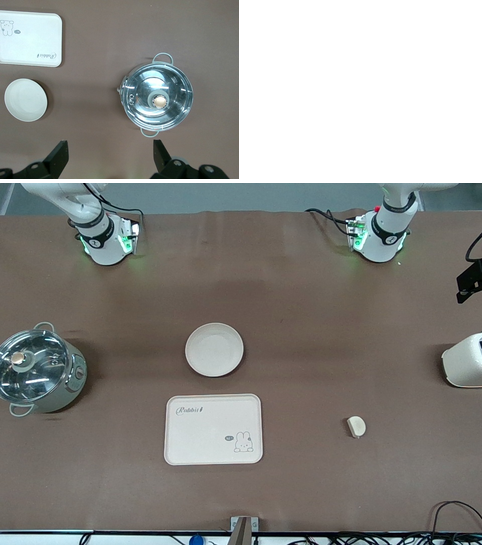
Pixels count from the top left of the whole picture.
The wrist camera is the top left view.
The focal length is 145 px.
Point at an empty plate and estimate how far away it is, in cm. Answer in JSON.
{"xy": [26, 99], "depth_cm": 66.6}
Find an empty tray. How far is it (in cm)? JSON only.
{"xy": [30, 39], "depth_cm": 62.4}
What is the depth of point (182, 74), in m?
0.487
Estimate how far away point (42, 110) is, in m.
0.664
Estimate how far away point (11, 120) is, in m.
0.691
